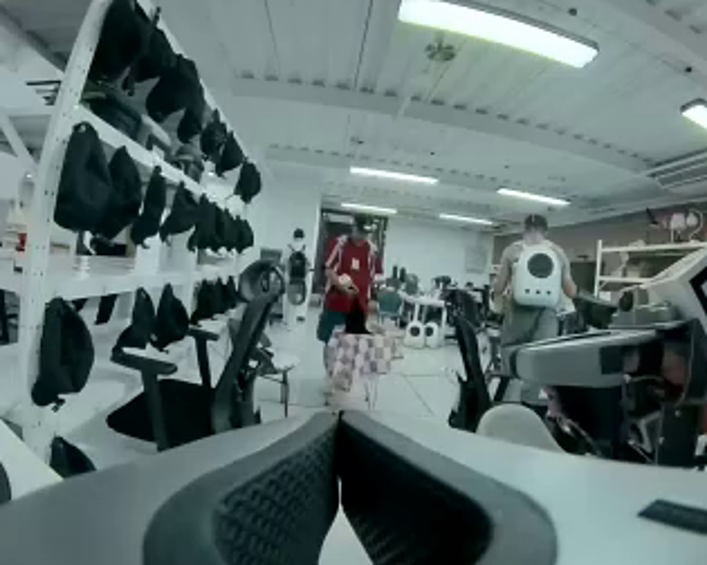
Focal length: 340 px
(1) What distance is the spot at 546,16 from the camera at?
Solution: Maybe 1.70 m.
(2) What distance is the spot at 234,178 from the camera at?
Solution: Maybe 2.21 m.
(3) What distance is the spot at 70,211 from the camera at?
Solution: Maybe 0.61 m.
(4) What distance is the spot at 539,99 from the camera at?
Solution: Maybe 2.76 m.
